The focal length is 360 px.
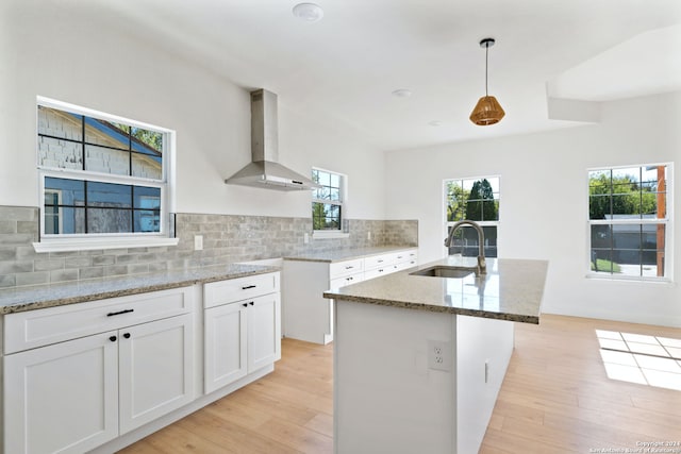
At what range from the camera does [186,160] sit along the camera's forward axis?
287 centimetres

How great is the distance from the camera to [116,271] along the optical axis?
236cm

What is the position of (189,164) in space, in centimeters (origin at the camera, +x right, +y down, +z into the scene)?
(-122, -51, 289)

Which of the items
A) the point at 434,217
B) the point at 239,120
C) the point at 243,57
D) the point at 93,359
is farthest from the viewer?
the point at 434,217

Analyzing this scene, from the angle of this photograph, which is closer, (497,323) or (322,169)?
(497,323)

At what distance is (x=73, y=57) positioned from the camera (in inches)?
86.4

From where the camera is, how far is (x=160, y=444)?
1.99 meters

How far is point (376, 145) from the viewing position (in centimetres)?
570

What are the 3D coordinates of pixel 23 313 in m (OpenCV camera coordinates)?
(-1.37, 0.37, 1.55)

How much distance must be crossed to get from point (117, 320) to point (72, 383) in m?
0.32

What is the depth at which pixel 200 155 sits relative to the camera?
298 centimetres

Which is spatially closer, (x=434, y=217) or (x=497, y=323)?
(x=497, y=323)

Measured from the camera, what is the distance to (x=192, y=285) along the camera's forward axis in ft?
7.41

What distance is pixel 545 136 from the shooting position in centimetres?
485

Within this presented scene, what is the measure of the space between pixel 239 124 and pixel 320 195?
1.58 metres

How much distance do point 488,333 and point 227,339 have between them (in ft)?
5.58

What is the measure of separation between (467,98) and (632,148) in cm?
235

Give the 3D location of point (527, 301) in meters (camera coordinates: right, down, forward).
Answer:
(0.78, 0.31, 1.50)

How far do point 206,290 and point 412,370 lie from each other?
1449 mm

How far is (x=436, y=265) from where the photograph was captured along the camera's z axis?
2.73m

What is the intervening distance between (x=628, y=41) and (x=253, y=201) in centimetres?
352

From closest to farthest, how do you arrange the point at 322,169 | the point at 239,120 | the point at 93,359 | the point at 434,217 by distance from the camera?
1. the point at 93,359
2. the point at 239,120
3. the point at 322,169
4. the point at 434,217

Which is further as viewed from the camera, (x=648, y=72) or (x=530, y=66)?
(x=648, y=72)
